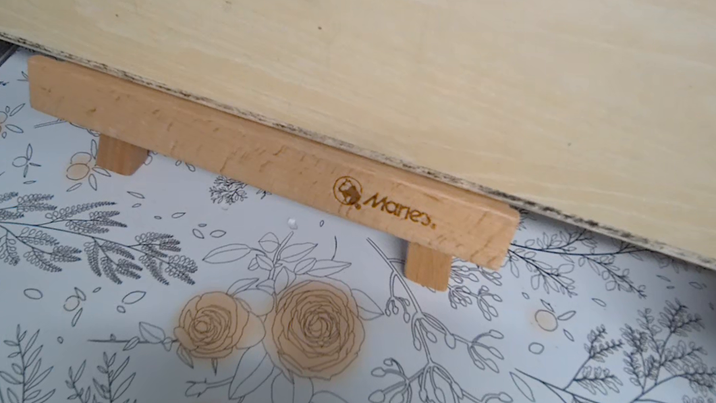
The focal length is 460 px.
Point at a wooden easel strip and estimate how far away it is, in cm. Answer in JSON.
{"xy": [445, 218], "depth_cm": 15.4}
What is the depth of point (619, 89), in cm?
14.1
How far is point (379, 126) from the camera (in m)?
0.167
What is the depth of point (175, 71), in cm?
18.2
